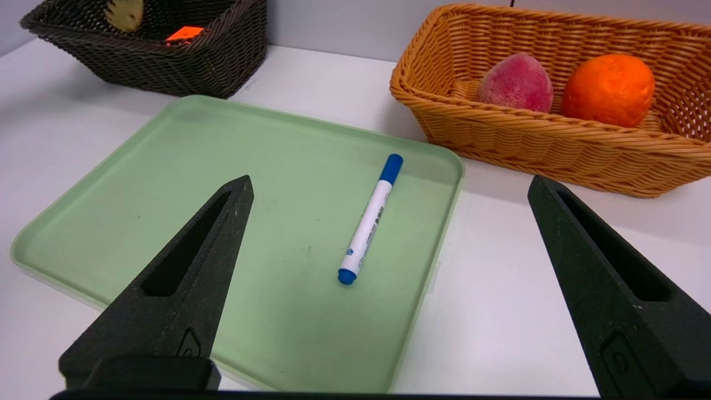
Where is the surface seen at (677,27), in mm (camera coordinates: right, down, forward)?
(309, -172, 348)

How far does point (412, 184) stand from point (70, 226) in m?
0.346

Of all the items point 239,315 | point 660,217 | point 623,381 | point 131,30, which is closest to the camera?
point 623,381

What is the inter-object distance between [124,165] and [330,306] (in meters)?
0.299

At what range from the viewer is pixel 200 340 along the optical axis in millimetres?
86

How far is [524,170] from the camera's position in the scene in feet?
1.212

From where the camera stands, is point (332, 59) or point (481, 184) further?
point (332, 59)

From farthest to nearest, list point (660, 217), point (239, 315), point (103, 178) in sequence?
point (103, 178)
point (660, 217)
point (239, 315)

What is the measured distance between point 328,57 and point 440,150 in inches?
10.29

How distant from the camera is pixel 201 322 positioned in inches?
3.39

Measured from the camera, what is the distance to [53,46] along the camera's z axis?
2.125ft

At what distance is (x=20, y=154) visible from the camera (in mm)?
441

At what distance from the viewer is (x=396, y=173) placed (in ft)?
1.205

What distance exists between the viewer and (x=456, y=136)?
354 mm

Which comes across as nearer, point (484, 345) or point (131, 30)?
point (484, 345)

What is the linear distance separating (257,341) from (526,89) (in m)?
0.314

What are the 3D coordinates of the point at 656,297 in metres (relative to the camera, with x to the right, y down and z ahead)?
(0.068, 0.021, 0.082)

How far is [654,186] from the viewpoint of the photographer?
0.318 meters

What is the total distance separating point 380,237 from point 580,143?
18.3 cm

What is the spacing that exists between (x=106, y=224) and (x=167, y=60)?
192 millimetres

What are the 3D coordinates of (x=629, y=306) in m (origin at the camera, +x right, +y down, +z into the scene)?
(0.058, 0.022, 0.077)

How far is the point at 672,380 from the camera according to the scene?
6.6cm

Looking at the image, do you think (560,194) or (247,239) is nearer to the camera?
(560,194)
